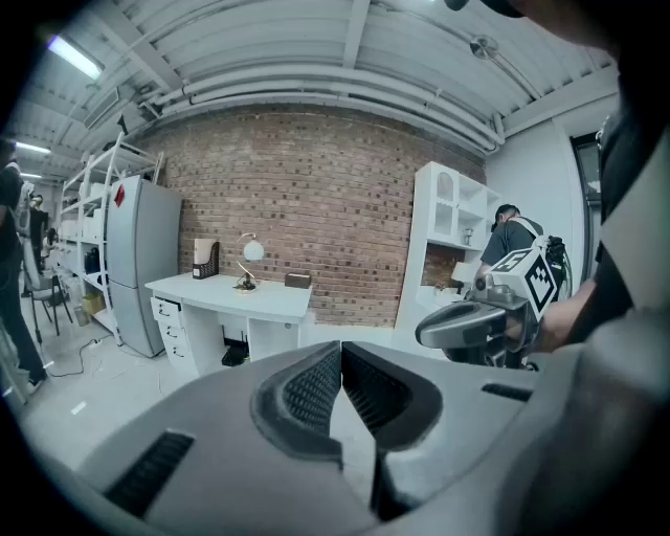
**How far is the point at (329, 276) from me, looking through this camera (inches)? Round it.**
Around 55 in

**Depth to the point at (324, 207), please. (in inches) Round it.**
Around 51 in

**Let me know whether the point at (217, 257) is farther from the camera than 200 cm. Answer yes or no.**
No

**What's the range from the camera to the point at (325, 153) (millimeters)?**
Around 1234 mm

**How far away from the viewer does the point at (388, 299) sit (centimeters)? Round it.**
Around 148 cm

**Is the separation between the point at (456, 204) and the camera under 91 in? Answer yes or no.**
Yes

